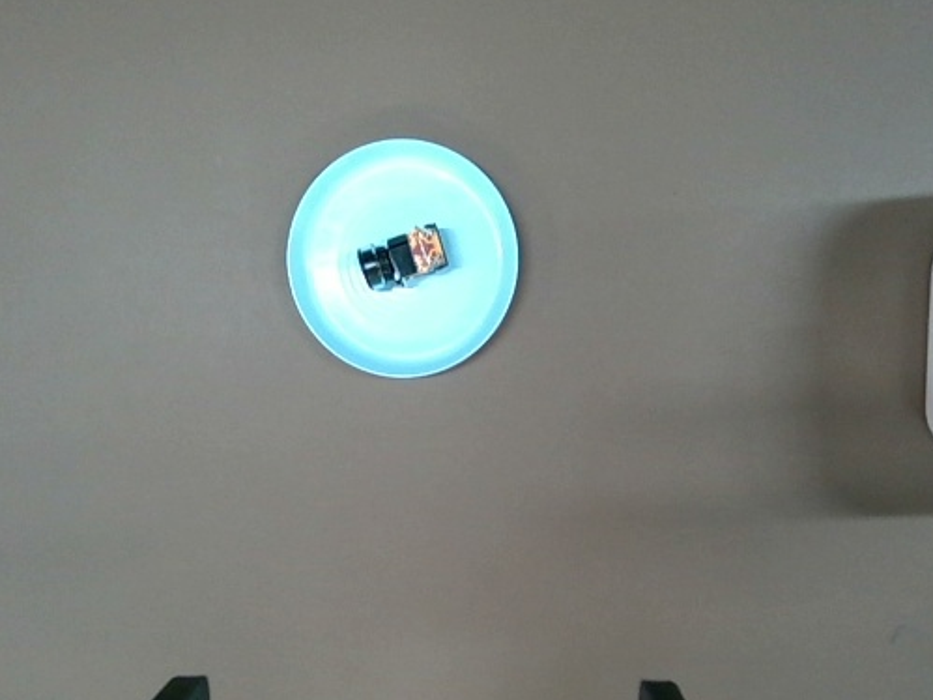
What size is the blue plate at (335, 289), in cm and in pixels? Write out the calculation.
True size ≈ 18.6 cm
Edges: (402, 139), (402, 377)
Apparent size = 377 − 139 = 238 px
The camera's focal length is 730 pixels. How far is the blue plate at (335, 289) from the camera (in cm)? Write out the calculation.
Distance from the camera = focal length × true size / apparent size = 730 × 18.6 / 238 = 57.1 cm
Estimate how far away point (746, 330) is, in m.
0.59
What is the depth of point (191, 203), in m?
0.59
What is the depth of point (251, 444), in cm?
62.4
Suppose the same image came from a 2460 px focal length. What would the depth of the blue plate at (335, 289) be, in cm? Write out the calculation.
Distance from the camera = focal length × true size / apparent size = 2460 × 18.6 / 238 = 192.3 cm
